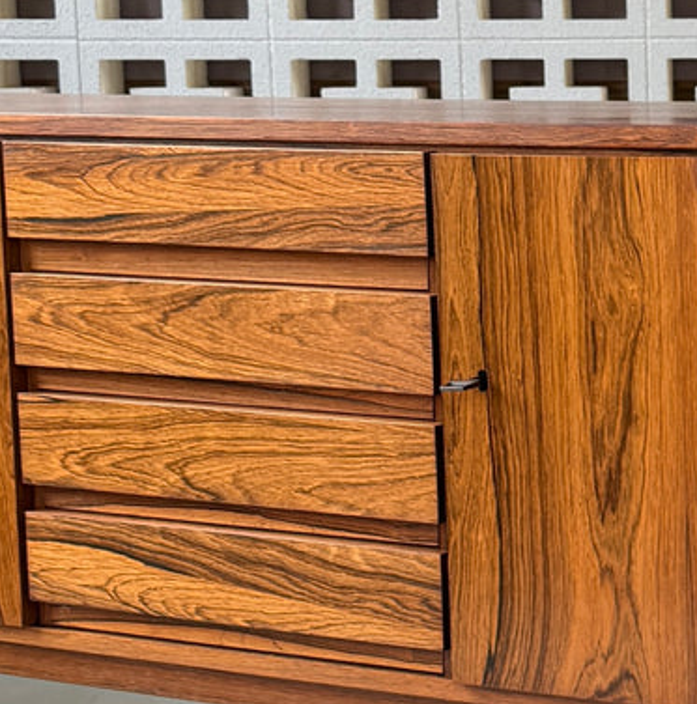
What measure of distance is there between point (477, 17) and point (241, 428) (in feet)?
5.68

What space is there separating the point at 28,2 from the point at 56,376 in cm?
186

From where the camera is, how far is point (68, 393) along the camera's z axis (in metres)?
2.31

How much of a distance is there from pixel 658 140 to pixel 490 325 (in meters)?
0.24

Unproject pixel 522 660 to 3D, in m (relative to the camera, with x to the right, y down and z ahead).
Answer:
(0.17, 0.29, 2.07)

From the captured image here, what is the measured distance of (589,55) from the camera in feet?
12.3

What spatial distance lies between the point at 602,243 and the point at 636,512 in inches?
9.8

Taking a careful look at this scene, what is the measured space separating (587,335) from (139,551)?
563 millimetres

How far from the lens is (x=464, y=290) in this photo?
2.05 metres

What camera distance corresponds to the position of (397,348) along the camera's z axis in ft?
6.88

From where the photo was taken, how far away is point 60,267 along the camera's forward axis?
7.51 ft

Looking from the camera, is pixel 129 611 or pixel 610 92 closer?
pixel 129 611

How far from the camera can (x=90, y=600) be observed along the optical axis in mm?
2317

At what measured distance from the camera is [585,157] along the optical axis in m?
1.97

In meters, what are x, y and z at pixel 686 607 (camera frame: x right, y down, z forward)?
(0.31, 0.23, 1.98)

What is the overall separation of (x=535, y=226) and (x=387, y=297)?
17cm

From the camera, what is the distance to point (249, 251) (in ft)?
7.12

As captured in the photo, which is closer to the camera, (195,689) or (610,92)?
(195,689)

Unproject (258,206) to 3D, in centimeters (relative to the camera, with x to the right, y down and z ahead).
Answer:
(-9, -14, 214)

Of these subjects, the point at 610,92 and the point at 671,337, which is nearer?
the point at 671,337

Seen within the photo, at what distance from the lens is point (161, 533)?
2.26 metres
